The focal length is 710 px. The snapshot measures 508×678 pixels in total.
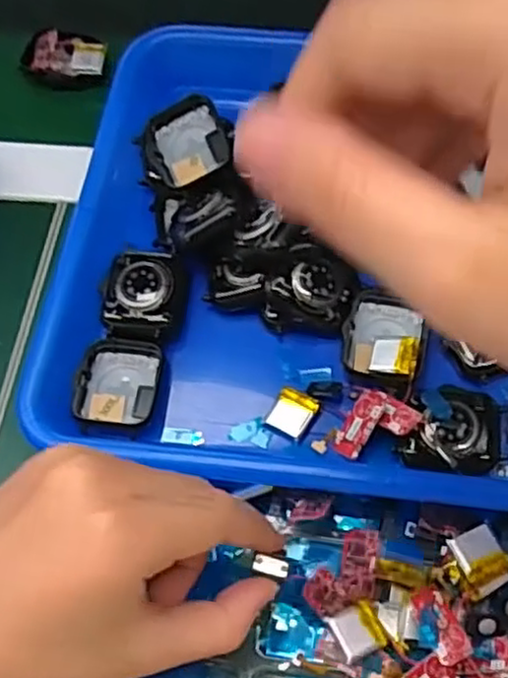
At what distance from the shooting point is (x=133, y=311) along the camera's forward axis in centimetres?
32.3

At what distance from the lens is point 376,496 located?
0.956 ft

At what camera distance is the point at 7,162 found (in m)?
0.431

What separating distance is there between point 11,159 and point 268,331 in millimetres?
206

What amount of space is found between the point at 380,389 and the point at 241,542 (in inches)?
4.10

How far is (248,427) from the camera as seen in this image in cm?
31.0

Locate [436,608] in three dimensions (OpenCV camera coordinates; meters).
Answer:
(0.071, 0.105, 0.262)

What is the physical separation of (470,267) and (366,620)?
183mm

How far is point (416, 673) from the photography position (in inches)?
9.85

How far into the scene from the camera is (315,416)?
307mm

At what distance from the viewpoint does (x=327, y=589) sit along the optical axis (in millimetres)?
260

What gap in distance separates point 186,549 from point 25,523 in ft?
0.157

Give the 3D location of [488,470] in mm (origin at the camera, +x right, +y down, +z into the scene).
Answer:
(99, 56, 288)

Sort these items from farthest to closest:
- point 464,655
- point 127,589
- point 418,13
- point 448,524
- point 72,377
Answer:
point 72,377 > point 448,524 > point 464,655 > point 127,589 > point 418,13

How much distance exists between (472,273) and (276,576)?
162mm

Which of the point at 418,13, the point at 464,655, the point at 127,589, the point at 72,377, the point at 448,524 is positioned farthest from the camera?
the point at 72,377

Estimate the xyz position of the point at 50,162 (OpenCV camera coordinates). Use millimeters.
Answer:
(-122, -104, 448)

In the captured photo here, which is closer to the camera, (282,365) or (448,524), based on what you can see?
(448,524)

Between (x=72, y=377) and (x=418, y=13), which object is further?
(x=72, y=377)

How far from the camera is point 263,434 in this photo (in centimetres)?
31.0

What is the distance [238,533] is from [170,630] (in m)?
0.037

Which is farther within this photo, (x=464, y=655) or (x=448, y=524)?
(x=448, y=524)

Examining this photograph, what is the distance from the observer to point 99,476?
0.670 ft
